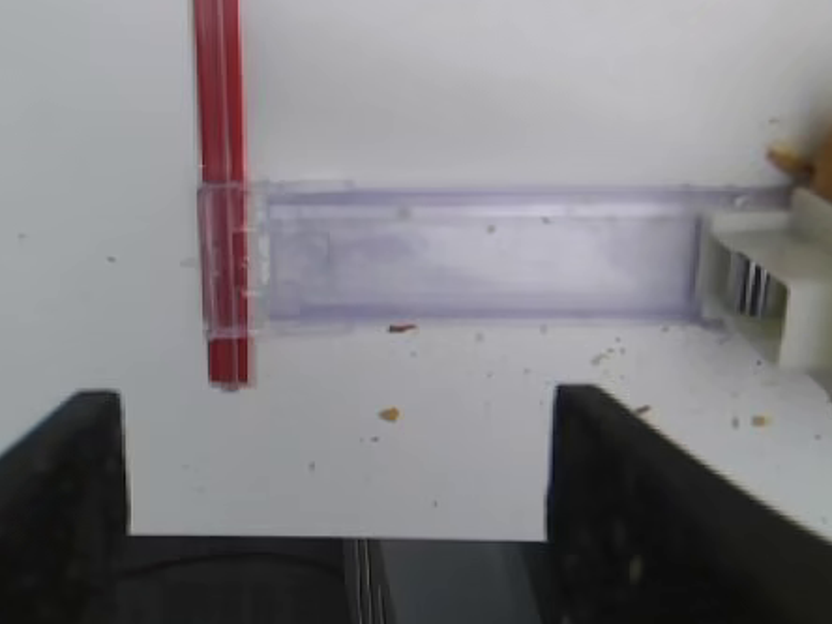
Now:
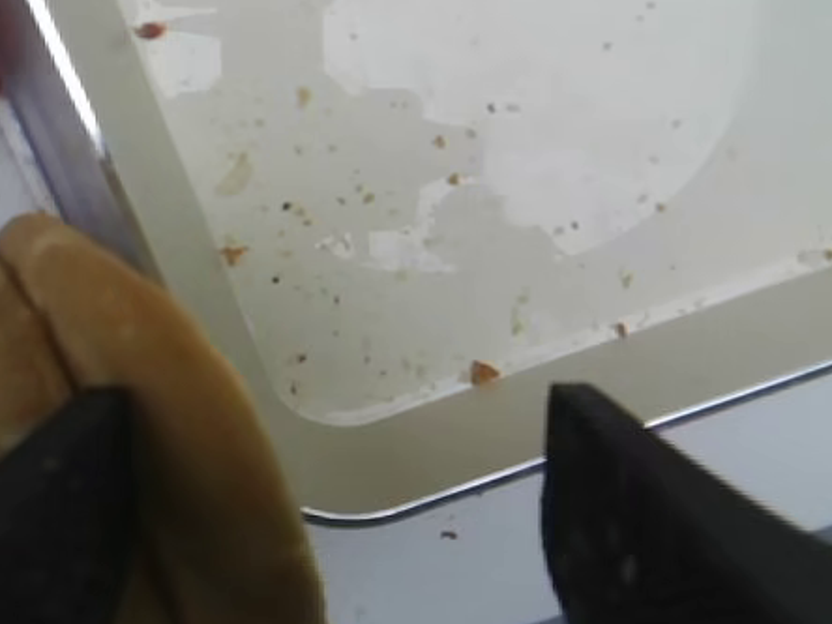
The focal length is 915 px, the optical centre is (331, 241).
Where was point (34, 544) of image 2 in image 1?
on the gripper
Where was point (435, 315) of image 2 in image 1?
out of view
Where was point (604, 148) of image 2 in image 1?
out of view
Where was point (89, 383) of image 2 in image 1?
moved
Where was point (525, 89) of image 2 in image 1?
out of view
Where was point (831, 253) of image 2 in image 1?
out of view
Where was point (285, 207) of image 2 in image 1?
out of view
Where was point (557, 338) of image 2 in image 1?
out of view
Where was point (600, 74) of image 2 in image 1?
out of view
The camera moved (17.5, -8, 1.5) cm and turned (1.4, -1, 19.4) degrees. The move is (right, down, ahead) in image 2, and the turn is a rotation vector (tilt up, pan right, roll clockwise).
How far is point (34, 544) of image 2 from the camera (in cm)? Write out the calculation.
In image 1: it moves with the camera, so can't triangulate
Depth by eye ≈ 8.7 cm
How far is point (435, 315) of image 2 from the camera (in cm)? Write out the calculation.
In image 1: out of view, so can't triangulate
Depth by eye ≈ 20.5 cm
